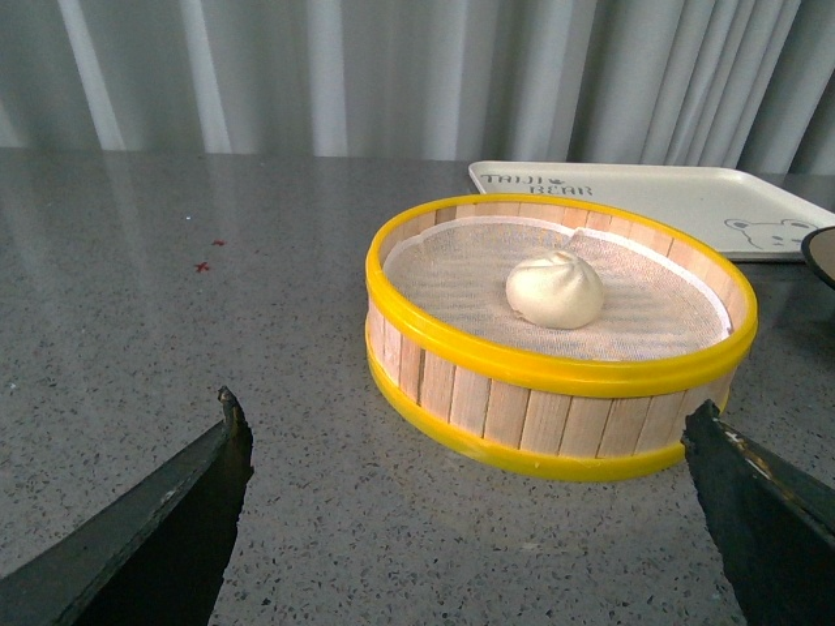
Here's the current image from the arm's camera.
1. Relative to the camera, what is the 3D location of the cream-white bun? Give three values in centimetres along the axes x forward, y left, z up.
29.3, -7.8, 1.7
